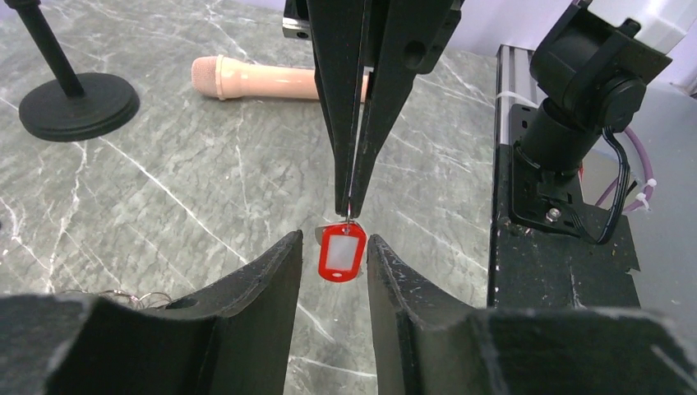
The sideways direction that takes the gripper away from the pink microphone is right.
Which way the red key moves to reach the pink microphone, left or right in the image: left.
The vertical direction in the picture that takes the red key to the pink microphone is up.
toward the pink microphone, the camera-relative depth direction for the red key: farther
